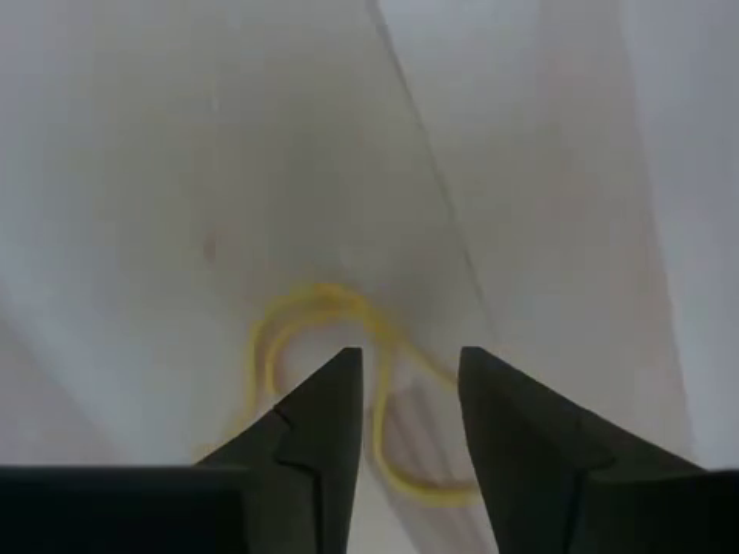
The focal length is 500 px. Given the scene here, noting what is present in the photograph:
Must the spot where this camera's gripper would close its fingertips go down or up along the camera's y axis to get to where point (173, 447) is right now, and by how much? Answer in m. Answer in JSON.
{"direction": "down", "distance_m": 0.024}

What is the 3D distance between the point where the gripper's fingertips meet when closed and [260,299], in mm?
37

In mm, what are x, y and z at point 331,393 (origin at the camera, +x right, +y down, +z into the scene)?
(-6, 19, 81)

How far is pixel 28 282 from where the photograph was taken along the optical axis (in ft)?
0.343

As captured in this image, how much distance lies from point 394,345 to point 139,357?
6.0 centimetres

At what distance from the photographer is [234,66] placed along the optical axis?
94 mm

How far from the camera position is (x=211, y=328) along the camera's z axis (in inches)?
4.50

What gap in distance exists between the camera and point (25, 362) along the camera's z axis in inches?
4.40

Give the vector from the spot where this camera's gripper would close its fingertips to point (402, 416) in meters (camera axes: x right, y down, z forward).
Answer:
(-0.001, 0.017, 0.022)

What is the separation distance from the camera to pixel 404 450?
0.136m

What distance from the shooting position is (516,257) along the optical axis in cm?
11.8

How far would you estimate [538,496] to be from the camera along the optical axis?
70 millimetres

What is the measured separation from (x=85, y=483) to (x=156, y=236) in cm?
7.7

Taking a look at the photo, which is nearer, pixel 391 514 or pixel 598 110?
pixel 598 110

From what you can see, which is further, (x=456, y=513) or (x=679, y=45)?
(x=456, y=513)

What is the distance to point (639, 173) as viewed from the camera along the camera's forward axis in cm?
11.3

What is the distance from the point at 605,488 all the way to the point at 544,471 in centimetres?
1.4

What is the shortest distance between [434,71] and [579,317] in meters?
0.070

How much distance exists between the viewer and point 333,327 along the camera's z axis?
0.118 metres

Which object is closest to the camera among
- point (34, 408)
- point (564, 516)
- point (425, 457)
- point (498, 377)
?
point (564, 516)

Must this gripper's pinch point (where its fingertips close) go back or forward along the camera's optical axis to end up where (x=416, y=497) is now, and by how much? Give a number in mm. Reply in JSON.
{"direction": "forward", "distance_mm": 35}

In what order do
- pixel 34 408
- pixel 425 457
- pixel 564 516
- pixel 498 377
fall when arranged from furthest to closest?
pixel 425 457 > pixel 34 408 > pixel 498 377 > pixel 564 516

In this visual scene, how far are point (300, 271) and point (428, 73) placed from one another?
49 mm

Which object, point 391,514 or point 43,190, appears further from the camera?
point 391,514

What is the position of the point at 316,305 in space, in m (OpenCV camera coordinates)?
(-0.012, 0.007, 0.116)

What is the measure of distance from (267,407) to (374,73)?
82mm

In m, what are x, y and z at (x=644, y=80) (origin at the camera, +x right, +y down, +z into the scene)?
(0.058, -0.041, 0.105)
